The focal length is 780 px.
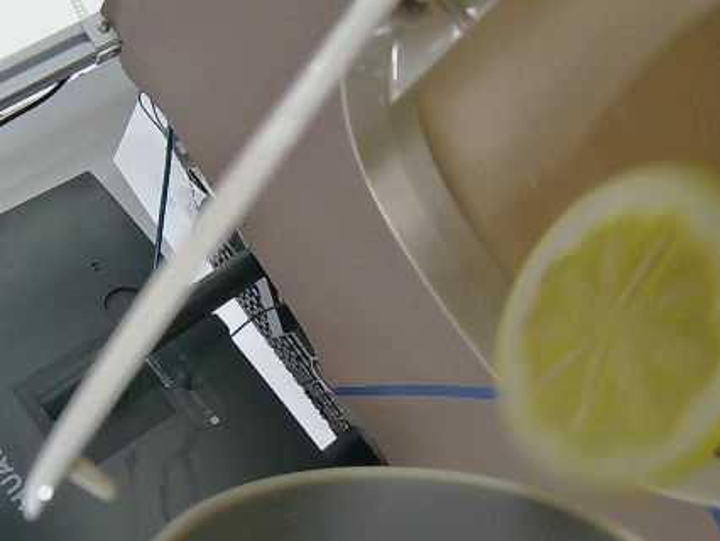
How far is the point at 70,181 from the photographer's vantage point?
95.0 cm

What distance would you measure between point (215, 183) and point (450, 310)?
0.539m

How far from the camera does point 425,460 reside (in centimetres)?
68.8

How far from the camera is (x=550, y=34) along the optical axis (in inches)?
8.52

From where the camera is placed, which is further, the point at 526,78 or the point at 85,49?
the point at 85,49

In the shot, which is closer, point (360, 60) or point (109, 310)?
point (360, 60)

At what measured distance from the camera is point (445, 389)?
571 millimetres

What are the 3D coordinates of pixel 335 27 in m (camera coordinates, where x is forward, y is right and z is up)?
(0.427, -0.013, 0.129)

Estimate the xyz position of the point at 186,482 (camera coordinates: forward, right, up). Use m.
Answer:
(0.781, -0.177, -0.217)

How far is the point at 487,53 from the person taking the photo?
0.669ft

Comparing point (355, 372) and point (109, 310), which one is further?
point (109, 310)

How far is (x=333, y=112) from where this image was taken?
480mm

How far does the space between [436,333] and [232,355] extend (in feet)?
1.241

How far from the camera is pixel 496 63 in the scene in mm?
206

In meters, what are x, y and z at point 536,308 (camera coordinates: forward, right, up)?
(0.200, 0.045, -0.010)

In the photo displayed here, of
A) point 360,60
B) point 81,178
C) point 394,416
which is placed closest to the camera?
point 360,60

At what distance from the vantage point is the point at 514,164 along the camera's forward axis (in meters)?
0.213

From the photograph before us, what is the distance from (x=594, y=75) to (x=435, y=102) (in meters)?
0.061

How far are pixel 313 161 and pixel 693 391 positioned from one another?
395mm

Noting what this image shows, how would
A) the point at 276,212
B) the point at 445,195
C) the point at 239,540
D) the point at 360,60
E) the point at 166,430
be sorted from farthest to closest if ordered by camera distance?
1. the point at 166,430
2. the point at 276,212
3. the point at 445,195
4. the point at 360,60
5. the point at 239,540

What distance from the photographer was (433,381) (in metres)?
0.580

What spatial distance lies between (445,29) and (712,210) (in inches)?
2.79

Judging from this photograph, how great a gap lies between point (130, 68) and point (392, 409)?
1.264ft
